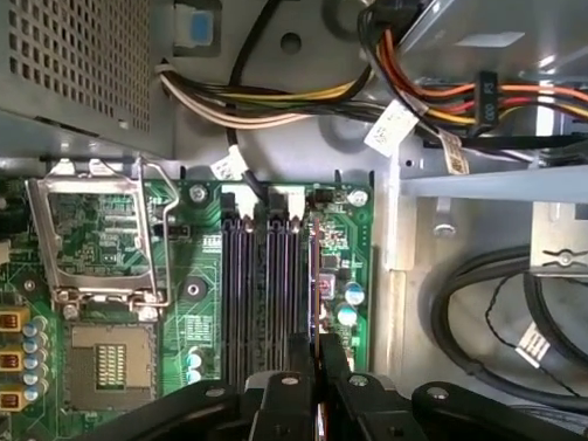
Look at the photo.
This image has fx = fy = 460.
Which object lies further away from the lens, the processor socket located at x=85, y=369 or the spot at pixel x=263, y=412? Probably the processor socket located at x=85, y=369.
How far do you reckon the ram located at x=313, y=275 is from the spot at pixel x=516, y=400? 119 mm
How far off is the ram located at x=313, y=275 from whoever took this picture? Its depth is about 208 mm.
